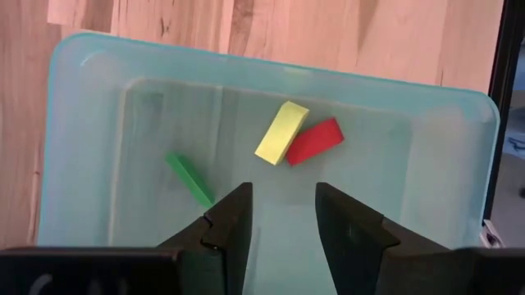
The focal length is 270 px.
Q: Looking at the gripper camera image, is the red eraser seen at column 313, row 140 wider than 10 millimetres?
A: yes
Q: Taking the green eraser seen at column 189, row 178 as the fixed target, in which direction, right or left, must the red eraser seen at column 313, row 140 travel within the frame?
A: left
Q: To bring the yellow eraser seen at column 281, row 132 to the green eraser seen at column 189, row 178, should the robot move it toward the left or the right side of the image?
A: left
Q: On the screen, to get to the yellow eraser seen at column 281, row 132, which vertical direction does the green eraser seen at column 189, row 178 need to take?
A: up
